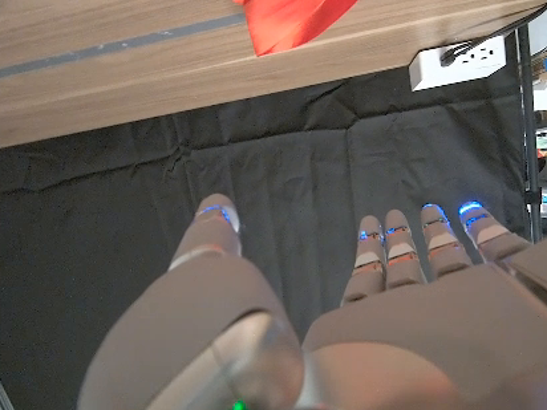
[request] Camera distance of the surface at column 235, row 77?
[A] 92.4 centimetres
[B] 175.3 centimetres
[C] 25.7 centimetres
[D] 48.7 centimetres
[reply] [D]
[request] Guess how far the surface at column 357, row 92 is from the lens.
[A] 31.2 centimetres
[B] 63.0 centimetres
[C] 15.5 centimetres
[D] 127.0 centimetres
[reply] [B]
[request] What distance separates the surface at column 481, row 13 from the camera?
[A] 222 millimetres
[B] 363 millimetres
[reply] [B]
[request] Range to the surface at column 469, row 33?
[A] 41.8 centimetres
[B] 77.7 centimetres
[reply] [A]
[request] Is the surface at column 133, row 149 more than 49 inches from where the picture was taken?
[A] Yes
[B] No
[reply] [B]
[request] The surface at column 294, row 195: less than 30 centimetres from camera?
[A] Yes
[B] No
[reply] [B]
